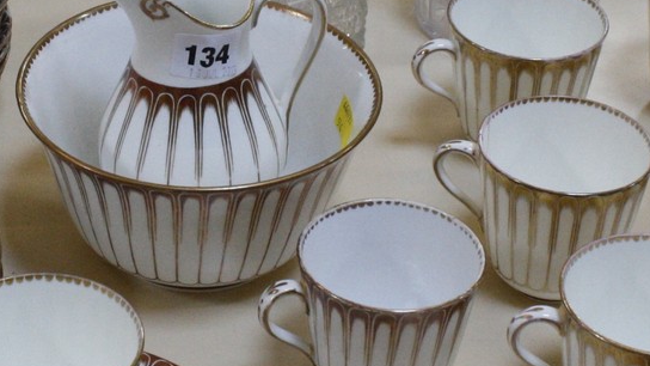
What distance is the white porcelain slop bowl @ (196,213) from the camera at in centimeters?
approximately 102.2cm

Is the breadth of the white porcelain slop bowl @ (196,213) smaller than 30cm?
yes

